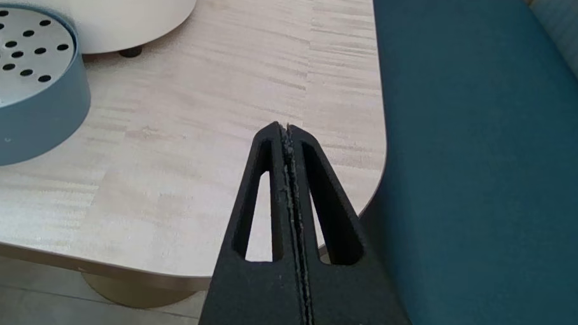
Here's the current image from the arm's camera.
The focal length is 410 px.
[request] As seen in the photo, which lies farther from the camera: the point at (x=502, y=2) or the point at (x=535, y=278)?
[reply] the point at (x=502, y=2)
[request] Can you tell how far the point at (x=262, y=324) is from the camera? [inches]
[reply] 2.8 in
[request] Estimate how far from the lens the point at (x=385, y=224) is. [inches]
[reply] 25.2 in
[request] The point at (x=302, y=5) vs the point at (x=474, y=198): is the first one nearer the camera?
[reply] yes
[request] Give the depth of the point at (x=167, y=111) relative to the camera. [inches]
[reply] 12.3 in
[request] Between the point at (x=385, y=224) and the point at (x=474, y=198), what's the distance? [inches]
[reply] 6.3 in
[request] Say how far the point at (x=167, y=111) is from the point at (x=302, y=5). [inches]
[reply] 8.3 in
